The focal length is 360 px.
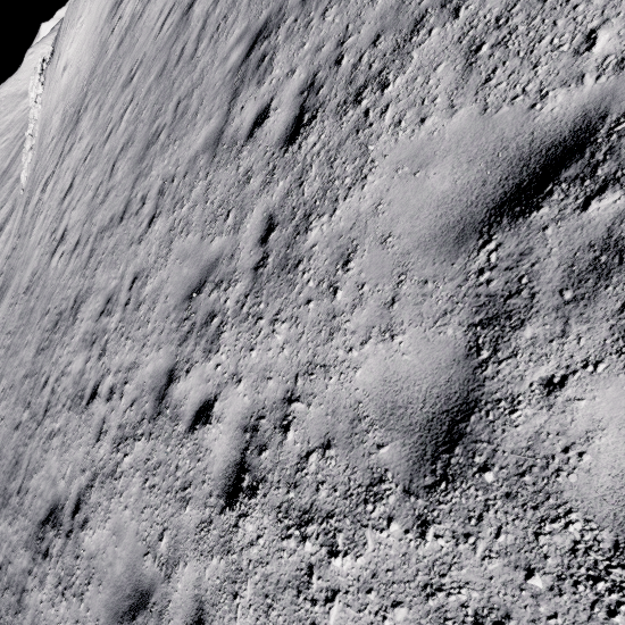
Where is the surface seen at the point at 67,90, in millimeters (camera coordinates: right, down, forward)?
(-15147, -13681, 23368)

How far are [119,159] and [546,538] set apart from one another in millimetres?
12551

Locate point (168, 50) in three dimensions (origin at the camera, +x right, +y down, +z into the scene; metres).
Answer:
(-3.88, -7.05, 10.23)

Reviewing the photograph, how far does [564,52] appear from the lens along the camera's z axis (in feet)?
8.25

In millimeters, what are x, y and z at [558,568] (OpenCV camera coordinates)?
(1224, 1276, 1735)

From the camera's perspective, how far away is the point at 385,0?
161 inches

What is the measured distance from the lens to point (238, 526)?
3.35 metres

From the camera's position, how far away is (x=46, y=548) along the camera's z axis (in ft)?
21.8

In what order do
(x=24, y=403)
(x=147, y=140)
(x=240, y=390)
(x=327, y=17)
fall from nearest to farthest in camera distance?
(x=240, y=390)
(x=327, y=17)
(x=147, y=140)
(x=24, y=403)

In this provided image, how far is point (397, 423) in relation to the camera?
8.36 ft

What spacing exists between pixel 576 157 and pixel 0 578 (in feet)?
41.1

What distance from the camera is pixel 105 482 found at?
18.5ft

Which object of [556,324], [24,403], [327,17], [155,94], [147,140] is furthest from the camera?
[24,403]

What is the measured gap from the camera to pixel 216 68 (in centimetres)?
721

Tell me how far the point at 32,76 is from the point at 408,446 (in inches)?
1705

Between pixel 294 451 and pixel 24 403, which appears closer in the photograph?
pixel 294 451

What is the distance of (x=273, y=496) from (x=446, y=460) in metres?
1.65

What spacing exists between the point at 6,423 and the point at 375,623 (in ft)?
47.8

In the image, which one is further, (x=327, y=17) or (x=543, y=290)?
(x=327, y=17)

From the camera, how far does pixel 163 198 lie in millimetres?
7320

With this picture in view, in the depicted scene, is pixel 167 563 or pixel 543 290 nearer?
pixel 543 290

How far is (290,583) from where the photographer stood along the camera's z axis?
9.09 feet

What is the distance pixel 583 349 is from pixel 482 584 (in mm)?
1402
